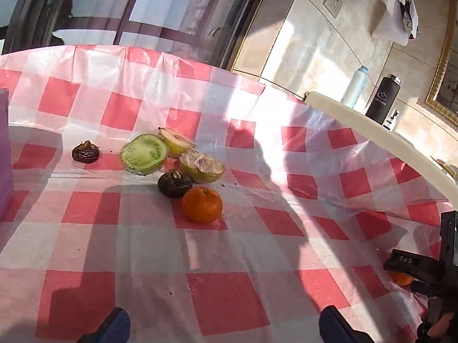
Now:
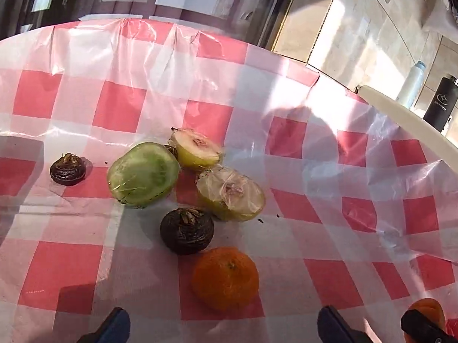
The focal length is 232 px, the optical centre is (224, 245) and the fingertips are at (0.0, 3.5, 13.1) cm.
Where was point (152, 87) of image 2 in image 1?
[146, 98]
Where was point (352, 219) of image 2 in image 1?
[296, 190]
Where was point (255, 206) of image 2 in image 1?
[218, 171]
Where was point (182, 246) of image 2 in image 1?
[173, 191]
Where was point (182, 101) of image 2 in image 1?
[165, 108]
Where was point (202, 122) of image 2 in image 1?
[180, 124]
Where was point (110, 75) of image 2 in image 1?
[117, 88]
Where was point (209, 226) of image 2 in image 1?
[189, 181]
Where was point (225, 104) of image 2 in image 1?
[196, 111]
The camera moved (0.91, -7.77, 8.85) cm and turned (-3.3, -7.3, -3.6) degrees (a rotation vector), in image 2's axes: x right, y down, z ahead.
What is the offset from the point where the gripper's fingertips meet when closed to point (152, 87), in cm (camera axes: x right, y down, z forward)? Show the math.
In image 1: (146, 98)
Lens distortion: too large to triangulate
Depth by eye ≈ 19.8 cm
Right of the camera ≈ -7.9 cm
Down from the camera ≈ -17.1 cm
From the fingertips = (right, down, depth) − fingertips = (-7.9, -17.1, 19.8) − (0.0, 3.5, 13.1) = (-7.9, -20.6, 6.7) cm
If I closed now, would that point be between the fingertips? no
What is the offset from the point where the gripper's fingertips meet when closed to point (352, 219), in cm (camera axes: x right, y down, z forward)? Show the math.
In image 1: (296, 190)
Lens distortion: noticeable, but triangulation still works here
With the camera's turn undone = (296, 190) rotated by (3.3, 7.3, 3.6) degrees = (335, 178)
Parallax in y = 178 − 219 = -41 px
Pixels from centre = 178 − 245 = -67 px
Depth = (focal length × move down − pixels from centre × move ahead) ÷ parallax = (232 × (-7.77) − (-67) × 8.85) ÷ (-41) = (-1802.64 − (-592.95)) ÷ (-41) = -1209.69 ÷ (-41) = 29.5 cm
Right of the camera ≈ 18.3 cm
Down from the camera ≈ -3.7 cm
From the fingertips = (right, down, depth) − fingertips = (18.3, -3.7, 29.5) − (0.0, 3.5, 13.1) = (18.3, -7.2, 16.4) cm
If I closed now, would that point be between the fingertips? no
